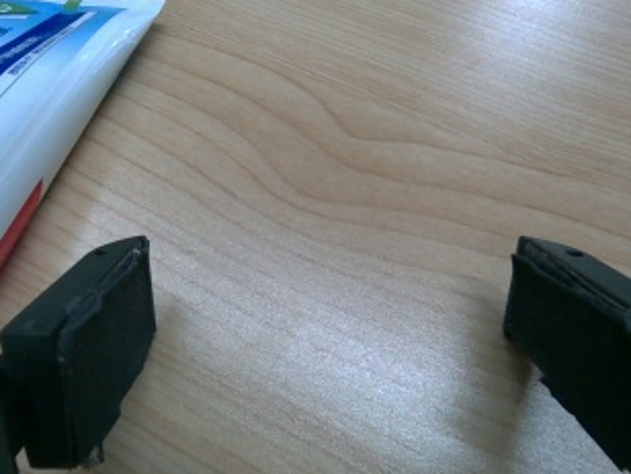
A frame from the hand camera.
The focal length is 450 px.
Determine whether the point at x=607, y=208 is positioned farther from the camera than the point at x=351, y=374. Reply YES or NO. YES
Length of the straight line joining the point at x=380, y=117 and the point at x=212, y=292? approximately 7.2 cm
How distant is the point at x=212, y=392 from the point at x=242, y=395? approximately 0.7 cm
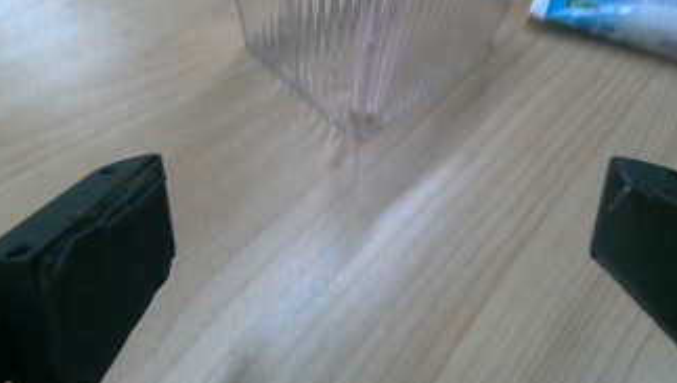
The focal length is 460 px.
Determine whether the point at x=97, y=76 is positioned farther from the camera than the cup at x=372, y=13. Reply YES or NO. YES
Length of the straight line joining the cup at x=372, y=13 and the toothpaste tube at x=665, y=17? approximately 17.1 cm
How distant is the point at x=483, y=377 from the point at x=166, y=51? approximately 18.9 cm
